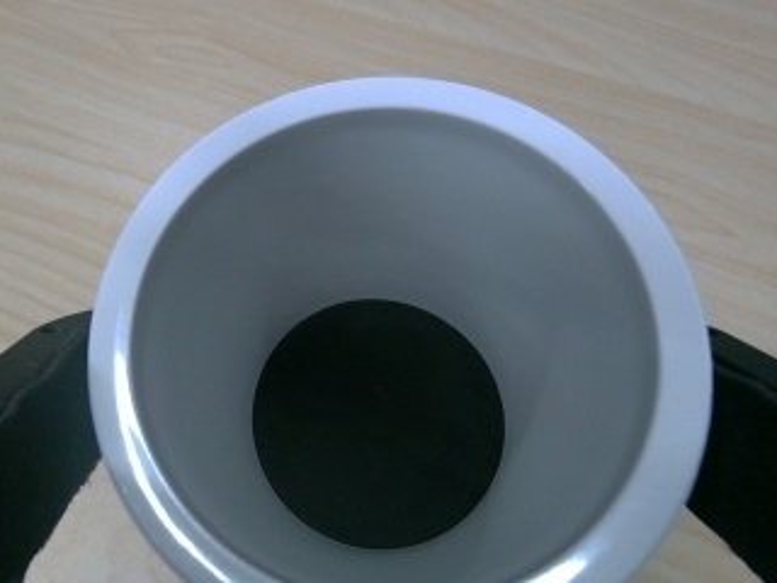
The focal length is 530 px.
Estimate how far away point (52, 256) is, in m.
0.197
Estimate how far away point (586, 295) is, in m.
0.081
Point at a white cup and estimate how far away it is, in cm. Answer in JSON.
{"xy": [404, 190], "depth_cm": 9.3}
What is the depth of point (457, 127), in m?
0.079
